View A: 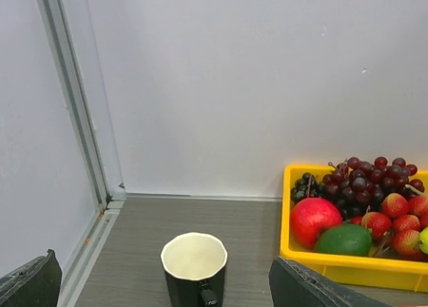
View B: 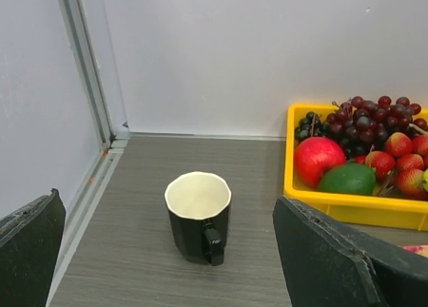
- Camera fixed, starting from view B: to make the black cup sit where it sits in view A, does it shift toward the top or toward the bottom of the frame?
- Toward the bottom.
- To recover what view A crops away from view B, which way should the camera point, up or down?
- Down.
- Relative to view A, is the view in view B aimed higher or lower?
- Lower.
